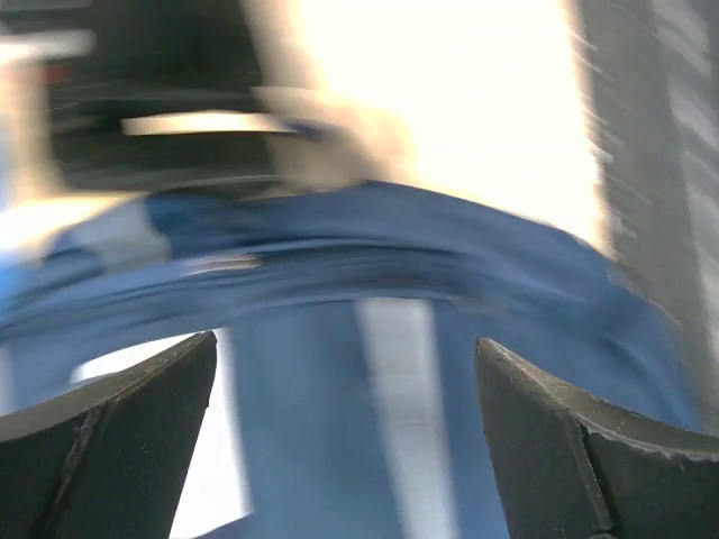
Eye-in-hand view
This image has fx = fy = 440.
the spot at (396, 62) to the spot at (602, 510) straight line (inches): 12.0
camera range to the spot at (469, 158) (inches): 12.1
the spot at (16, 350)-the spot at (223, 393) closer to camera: spot at (223, 393)
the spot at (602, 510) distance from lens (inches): 2.7
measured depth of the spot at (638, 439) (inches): 2.7
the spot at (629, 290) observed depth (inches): 11.3
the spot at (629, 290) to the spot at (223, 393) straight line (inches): 10.3
